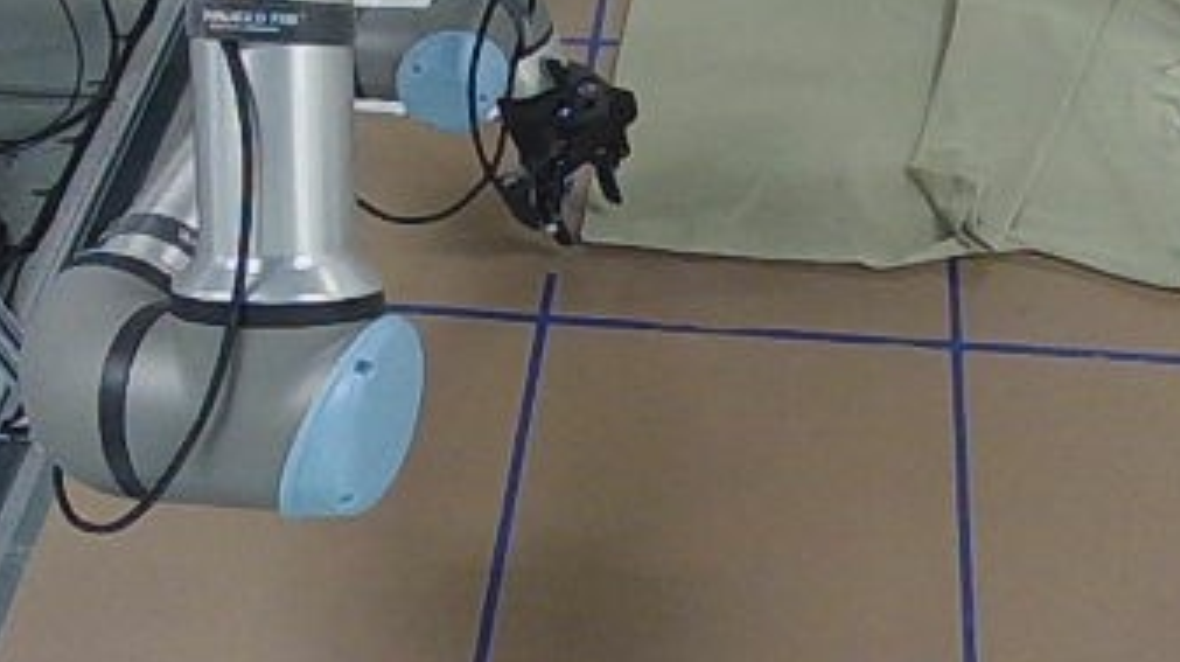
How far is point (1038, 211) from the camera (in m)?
1.322
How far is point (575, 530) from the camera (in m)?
1.122
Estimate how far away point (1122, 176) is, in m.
1.356
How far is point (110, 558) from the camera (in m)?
1.103
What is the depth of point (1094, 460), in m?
1.165
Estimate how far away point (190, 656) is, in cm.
105.5
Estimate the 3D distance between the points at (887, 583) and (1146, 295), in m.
0.416
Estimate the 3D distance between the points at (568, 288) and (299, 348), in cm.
58.8
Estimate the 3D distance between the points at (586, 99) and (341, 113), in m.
0.438
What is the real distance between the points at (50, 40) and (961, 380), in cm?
208.6
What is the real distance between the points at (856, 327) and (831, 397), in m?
0.088
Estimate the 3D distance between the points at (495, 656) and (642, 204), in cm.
50.0
